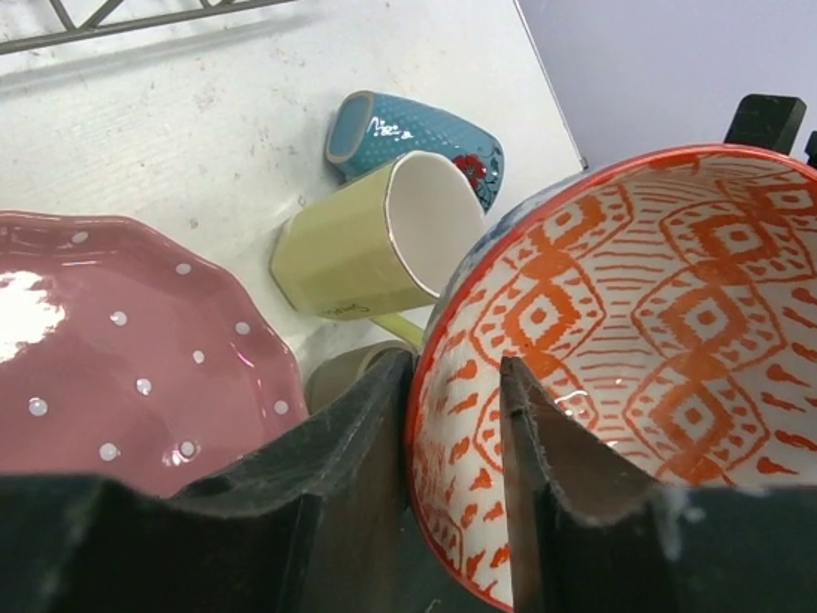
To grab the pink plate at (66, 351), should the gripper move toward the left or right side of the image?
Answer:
left
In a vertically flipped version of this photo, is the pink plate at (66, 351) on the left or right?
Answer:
left
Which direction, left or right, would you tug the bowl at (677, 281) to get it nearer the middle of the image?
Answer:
left
